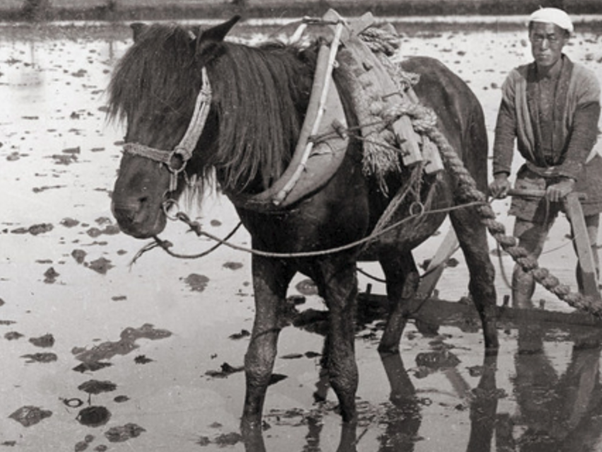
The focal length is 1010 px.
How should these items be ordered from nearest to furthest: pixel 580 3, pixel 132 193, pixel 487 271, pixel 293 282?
pixel 132 193
pixel 487 271
pixel 293 282
pixel 580 3

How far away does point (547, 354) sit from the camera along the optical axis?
6.52 metres

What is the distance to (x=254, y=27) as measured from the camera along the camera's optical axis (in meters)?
35.0

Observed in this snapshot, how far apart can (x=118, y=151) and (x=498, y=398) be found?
9.26 meters

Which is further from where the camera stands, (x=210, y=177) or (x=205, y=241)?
(x=205, y=241)

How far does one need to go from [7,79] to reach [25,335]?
17.5m

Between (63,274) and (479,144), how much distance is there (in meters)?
3.64

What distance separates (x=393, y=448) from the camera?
521 centimetres

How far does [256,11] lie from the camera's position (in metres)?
41.5

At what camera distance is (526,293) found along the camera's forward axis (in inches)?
283

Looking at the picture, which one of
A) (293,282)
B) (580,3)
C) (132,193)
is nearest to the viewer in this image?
(132,193)

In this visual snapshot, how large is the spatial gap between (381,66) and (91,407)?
2.46 meters

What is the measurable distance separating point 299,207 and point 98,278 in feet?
12.2

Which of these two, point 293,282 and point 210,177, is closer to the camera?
point 210,177

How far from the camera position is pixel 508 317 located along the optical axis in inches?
274

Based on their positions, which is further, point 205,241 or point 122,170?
point 205,241

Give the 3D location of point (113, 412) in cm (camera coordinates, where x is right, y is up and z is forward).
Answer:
(-105, -105, 565)

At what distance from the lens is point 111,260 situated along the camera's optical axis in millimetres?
8656

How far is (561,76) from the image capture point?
6.46 m

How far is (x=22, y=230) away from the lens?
9.54m

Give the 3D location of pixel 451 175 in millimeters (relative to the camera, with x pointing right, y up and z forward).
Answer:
(914, 308, 6093)

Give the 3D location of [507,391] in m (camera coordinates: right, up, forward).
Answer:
(1.22, -0.97, 5.94)

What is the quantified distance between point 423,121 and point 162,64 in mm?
1628
